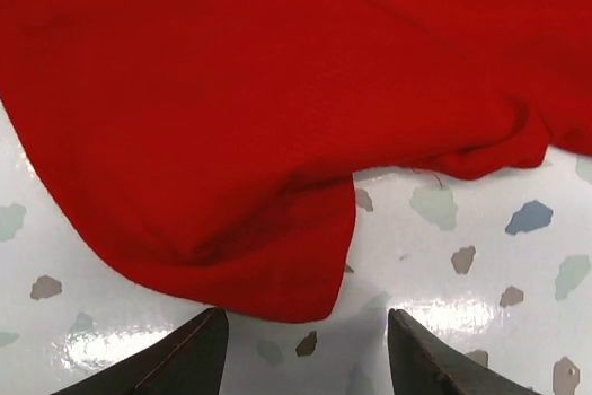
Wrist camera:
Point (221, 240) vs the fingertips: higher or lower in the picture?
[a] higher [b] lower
a
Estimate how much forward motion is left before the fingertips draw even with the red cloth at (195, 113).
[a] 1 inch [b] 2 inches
b
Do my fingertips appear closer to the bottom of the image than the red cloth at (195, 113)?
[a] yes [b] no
a
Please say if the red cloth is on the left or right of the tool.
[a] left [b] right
a
